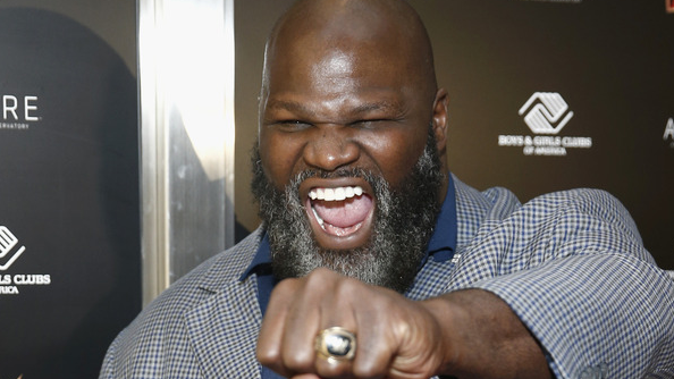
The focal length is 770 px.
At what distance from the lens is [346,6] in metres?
1.00

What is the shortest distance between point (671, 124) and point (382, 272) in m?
1.03

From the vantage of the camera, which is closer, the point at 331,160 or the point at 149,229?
the point at 331,160

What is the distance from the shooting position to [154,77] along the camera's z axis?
152cm

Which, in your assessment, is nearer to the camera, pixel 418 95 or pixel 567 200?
pixel 567 200

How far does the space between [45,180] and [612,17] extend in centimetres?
122

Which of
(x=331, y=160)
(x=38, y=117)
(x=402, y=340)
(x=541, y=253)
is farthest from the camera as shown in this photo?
(x=38, y=117)

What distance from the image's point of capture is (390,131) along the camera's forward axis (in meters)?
0.99

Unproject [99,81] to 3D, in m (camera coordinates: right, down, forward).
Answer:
(-0.45, -0.20, 1.49)

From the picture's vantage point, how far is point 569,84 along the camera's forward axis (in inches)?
65.2

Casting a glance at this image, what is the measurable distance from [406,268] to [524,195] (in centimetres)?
73

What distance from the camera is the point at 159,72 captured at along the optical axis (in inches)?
59.9

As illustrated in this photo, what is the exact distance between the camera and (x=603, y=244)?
724mm

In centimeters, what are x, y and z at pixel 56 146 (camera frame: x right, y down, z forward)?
(-53, -8, 149)

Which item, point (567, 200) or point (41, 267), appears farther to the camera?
point (41, 267)

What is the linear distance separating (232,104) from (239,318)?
23.6 inches

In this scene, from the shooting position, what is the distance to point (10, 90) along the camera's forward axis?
1463 mm

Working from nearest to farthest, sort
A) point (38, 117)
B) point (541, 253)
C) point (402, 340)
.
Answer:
1. point (402, 340)
2. point (541, 253)
3. point (38, 117)

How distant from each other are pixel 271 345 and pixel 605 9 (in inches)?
57.8

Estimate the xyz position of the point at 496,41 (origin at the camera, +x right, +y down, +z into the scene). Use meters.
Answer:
(0.34, -0.31, 1.62)

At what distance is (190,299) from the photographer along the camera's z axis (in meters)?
1.14

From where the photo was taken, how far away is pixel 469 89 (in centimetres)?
161

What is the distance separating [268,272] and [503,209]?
0.35 m
